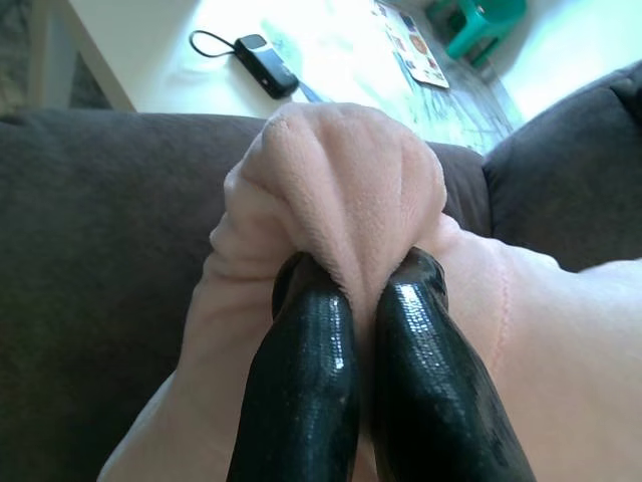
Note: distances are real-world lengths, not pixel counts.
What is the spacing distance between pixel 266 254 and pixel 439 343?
5.5 centimetres

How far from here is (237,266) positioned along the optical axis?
0.368ft

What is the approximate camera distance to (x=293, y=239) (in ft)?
0.28

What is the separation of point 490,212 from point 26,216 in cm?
52.5

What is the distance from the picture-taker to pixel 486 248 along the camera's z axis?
0.12 meters

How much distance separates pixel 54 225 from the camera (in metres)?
0.19

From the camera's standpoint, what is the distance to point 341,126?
0.09 meters

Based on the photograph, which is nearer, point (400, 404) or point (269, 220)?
point (400, 404)

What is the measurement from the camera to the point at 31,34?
67.6 centimetres

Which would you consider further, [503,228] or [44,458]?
[503,228]

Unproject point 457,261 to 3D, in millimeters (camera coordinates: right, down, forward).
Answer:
(35, 5, 108)

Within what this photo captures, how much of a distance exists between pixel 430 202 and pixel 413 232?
0.01 meters

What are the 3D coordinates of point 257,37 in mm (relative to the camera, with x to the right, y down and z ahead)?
(-121, -367, 733)

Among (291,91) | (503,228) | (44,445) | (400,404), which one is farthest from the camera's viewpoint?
(291,91)

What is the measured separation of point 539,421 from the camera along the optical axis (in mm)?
102

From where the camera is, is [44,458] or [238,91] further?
[238,91]

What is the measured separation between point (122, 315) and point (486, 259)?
16.9 centimetres

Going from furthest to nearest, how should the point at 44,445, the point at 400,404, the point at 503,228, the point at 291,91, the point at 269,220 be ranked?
1. the point at 291,91
2. the point at 503,228
3. the point at 44,445
4. the point at 269,220
5. the point at 400,404

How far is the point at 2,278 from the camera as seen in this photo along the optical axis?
6.95 inches

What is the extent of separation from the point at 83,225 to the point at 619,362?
8.71 inches

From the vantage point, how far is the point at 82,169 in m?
0.22

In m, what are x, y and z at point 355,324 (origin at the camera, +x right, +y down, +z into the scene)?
(0.005, 0.014, 0.068)

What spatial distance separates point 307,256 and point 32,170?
192mm
